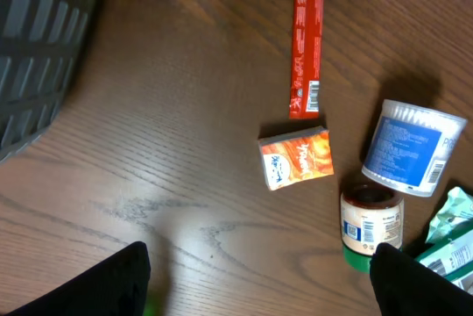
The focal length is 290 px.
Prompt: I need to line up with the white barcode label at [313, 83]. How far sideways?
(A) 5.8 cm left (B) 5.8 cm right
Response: B

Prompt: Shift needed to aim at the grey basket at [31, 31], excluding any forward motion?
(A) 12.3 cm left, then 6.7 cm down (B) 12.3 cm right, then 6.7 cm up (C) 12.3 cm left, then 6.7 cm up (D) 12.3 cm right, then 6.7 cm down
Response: C

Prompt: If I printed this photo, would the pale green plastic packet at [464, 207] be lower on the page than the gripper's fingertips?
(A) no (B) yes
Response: A

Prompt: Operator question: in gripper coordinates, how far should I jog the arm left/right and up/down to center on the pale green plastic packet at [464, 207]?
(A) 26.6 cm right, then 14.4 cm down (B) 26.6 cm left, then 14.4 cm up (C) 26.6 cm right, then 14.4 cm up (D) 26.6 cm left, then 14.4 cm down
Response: A

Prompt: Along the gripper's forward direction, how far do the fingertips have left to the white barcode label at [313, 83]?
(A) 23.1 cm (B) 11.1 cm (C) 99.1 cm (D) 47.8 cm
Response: A

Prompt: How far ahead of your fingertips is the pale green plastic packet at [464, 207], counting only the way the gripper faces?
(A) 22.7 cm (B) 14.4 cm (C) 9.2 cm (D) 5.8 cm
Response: A

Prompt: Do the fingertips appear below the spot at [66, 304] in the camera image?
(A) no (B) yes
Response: A

